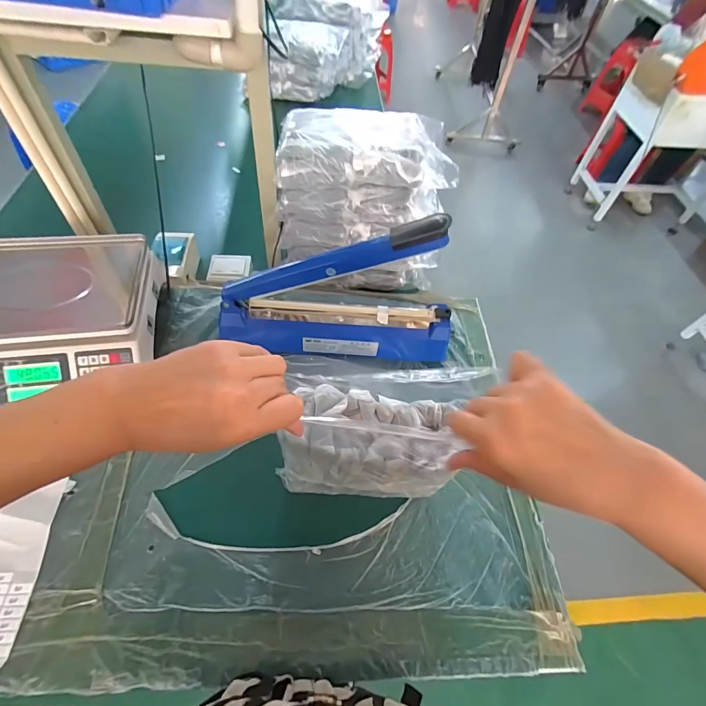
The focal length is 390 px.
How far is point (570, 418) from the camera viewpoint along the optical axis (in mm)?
251

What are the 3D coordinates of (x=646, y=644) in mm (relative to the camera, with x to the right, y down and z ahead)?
(802, 797, 1056)

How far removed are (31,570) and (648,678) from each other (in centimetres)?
145.9

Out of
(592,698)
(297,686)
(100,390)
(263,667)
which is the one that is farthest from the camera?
(592,698)

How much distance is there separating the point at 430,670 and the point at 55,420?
1.568 ft

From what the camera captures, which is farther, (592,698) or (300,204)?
(592,698)

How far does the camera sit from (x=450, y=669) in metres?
0.452

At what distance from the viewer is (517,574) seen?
51.7cm

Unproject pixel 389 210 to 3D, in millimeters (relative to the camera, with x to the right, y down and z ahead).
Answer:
(66, -259, 703)

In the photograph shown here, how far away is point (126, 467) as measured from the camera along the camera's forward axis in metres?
0.554

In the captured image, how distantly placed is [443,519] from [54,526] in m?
0.516

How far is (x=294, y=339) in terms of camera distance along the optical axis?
0.668 meters

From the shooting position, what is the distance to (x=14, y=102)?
1.791 ft

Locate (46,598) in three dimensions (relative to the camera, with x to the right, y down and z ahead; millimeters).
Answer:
(-366, 293, 461)

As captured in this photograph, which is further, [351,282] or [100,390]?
[351,282]

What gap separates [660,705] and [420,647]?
1086mm

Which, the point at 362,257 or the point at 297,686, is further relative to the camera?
the point at 362,257

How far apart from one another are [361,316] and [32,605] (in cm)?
57.0

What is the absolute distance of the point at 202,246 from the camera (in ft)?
4.798

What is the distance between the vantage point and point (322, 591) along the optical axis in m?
0.489

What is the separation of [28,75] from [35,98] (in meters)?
0.028

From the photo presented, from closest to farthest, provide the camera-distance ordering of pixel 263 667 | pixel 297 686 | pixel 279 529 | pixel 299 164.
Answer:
1. pixel 297 686
2. pixel 263 667
3. pixel 279 529
4. pixel 299 164

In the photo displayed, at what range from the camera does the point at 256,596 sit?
1.574ft
